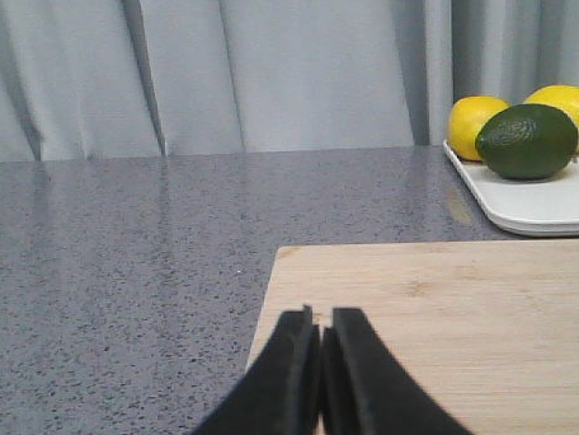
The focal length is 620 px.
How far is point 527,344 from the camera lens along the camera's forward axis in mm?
272

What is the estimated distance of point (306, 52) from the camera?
2.153ft

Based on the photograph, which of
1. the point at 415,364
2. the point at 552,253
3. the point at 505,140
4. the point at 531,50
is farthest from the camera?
the point at 531,50

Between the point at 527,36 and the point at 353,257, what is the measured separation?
445 millimetres

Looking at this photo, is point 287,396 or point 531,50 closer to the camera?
point 287,396

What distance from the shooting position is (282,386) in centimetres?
8.9

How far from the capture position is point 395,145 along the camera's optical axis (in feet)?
2.25

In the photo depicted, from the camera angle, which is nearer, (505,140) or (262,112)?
(505,140)

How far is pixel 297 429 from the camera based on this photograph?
81 millimetres

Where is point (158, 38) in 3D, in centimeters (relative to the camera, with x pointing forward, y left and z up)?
(64.4, 13.4, 18.3)

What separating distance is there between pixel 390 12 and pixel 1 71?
41.3 centimetres

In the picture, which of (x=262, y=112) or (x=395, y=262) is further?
(x=262, y=112)

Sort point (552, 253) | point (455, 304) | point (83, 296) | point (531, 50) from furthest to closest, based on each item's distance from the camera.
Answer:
point (531, 50)
point (83, 296)
point (552, 253)
point (455, 304)

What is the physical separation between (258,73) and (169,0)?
113 millimetres

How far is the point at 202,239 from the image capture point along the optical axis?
45.8cm

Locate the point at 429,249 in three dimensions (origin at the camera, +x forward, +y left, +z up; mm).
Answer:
(373, -85, -20)

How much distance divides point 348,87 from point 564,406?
485mm

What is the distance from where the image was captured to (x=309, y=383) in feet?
0.33

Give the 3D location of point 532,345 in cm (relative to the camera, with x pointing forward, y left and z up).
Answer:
(27.0, -10.7, -5.6)

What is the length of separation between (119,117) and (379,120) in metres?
0.28

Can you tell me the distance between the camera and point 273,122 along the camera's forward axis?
2.249ft

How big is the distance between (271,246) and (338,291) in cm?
11.8

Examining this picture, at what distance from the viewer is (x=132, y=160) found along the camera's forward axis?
0.70m
